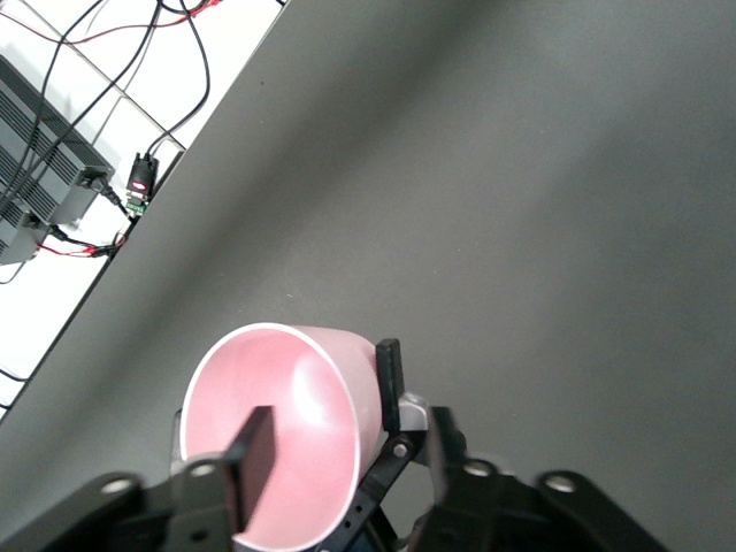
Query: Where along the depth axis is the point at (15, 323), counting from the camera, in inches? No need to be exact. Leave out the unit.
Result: 29
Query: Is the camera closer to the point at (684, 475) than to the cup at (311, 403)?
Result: no
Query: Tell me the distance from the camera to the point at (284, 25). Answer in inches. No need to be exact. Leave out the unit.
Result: 22
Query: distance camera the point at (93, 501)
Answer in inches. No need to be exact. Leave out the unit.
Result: 4
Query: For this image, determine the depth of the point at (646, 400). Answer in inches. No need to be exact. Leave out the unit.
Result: 22
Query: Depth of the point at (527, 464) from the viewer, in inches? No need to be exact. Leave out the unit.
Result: 24
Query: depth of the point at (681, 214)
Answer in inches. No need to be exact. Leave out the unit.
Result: 20
